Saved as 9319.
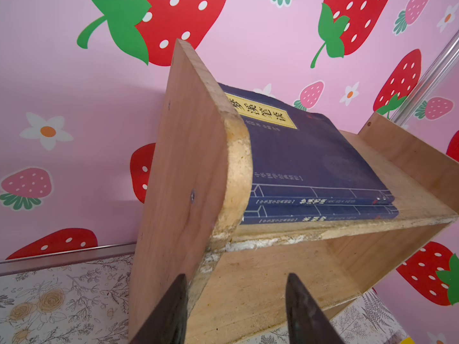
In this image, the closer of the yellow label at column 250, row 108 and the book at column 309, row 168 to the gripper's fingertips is the book.
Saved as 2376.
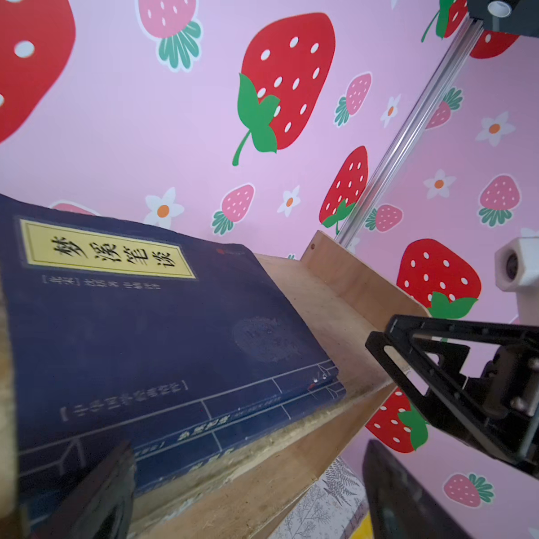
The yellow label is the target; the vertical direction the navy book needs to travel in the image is up.
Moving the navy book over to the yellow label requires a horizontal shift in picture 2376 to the left.
